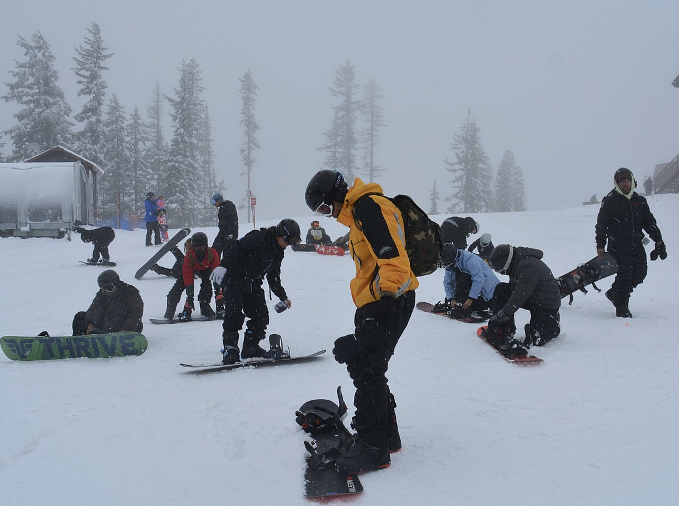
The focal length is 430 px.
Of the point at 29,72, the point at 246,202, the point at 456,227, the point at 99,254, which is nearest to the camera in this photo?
the point at 456,227

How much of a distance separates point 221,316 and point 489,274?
4749 mm

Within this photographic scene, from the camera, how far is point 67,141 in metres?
33.6

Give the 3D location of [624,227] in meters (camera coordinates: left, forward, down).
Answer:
(-4.28, 6.46, -0.38)

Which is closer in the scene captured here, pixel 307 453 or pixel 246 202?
pixel 307 453

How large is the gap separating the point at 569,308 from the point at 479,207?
40.8 meters

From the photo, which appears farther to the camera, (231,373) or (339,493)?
(231,373)

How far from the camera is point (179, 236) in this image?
406 inches

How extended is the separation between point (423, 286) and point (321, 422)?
7.21m

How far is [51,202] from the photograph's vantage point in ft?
63.8

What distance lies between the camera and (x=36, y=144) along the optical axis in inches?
1287

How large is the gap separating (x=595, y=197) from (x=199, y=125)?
3701 centimetres

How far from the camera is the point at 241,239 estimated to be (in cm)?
554

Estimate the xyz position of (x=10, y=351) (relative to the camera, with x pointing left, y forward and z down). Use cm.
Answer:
(396, 509, 118)

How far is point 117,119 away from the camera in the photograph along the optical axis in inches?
1475

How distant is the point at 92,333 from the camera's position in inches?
229

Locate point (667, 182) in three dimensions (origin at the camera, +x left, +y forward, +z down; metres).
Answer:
(-20.33, 26.77, -4.38)

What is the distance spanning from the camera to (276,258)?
549 cm

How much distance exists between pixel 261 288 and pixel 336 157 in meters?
43.1

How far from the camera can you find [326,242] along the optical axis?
1592cm

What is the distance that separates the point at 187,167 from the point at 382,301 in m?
38.1

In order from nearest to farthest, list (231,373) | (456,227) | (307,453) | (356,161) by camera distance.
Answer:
(307,453) < (231,373) < (456,227) < (356,161)

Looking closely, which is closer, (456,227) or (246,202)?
(456,227)
